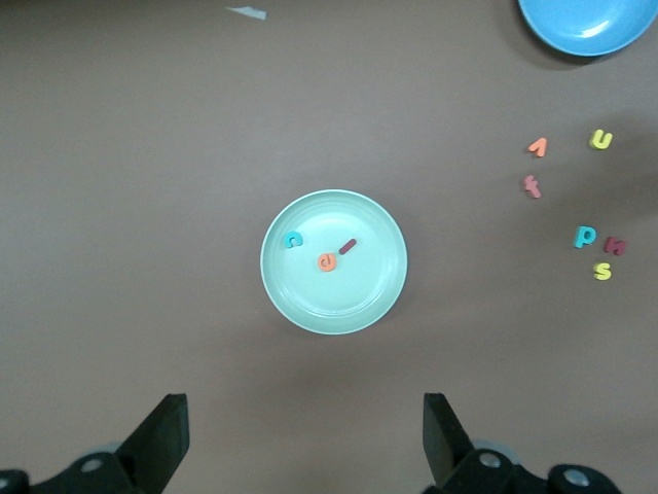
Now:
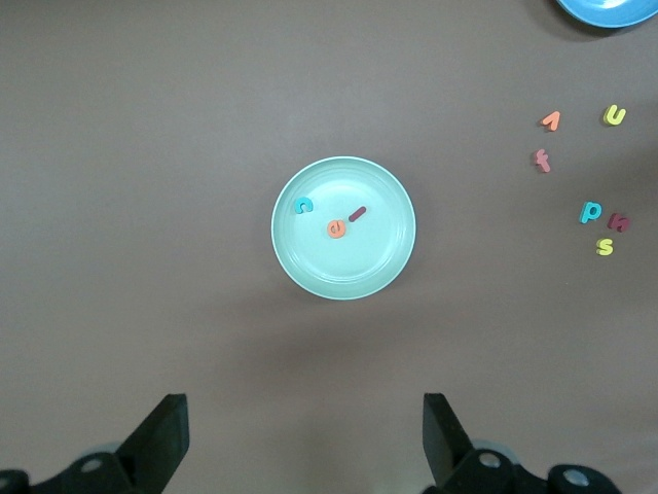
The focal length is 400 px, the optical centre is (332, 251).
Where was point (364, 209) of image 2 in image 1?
[354, 241]
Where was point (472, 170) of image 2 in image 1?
[461, 198]
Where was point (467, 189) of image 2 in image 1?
[457, 218]
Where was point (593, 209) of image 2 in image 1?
[587, 233]
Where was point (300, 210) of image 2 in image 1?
[290, 244]
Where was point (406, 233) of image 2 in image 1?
[398, 264]
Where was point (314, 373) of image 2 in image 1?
[309, 411]
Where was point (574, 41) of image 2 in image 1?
[555, 70]
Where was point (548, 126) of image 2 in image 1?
[535, 152]
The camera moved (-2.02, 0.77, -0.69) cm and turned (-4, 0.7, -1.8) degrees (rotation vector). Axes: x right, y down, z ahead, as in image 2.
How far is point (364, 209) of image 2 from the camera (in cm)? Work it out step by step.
Same point in image 1: (354, 241)
Lens distortion: small
Corrected for the turn = (354, 241) rotated by (4, -0.7, 1.8) degrees = (350, 214)
Parallax in x = 350 - 364 = -14 px
Pixels from centre = 350 - 332 = 18 px
Depth = (focal length · move right - pixels from centre · move ahead) / parallax = (400 · (-2.02) - 18 · (-0.69)) / (-14) = (-808 - (-12.42)) / (-14) = -795.58 / (-14) = 56.8 cm
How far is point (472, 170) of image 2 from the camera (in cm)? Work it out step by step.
Same point in image 1: (461, 198)
Lens distortion: small
Corrected for the turn = (461, 198) rotated by (4, -0.7, 1.8) degrees = (459, 174)
Parallax in x = 459 - 472 = -13 px
Pixels from centre = 459 - 332 = 127 px
Depth = (focal length · move right - pixels from centre · move ahead) / parallax = (400 · (-2.02) - 127 · (-0.69)) / (-13) = (-808 - (-87.63)) / (-13) = -720.37 / (-13) = 55.4 cm
